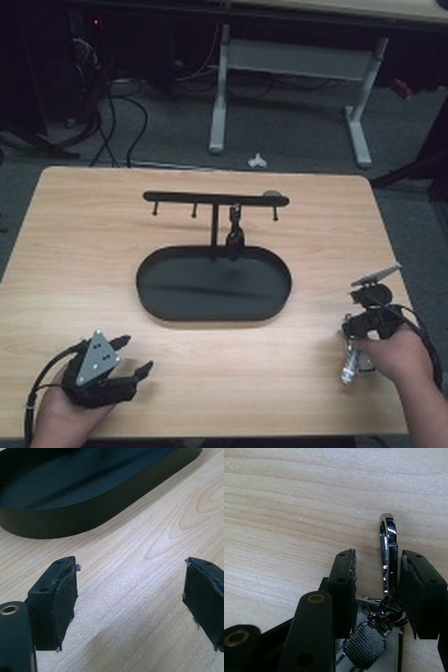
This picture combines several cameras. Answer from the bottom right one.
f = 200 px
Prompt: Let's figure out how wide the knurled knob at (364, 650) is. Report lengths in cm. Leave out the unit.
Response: 1.6

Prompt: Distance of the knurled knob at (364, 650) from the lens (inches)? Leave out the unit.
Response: 3.1

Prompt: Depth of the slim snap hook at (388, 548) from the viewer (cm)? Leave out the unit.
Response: 9.0

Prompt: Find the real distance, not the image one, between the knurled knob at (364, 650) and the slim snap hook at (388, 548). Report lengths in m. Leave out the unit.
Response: 0.043

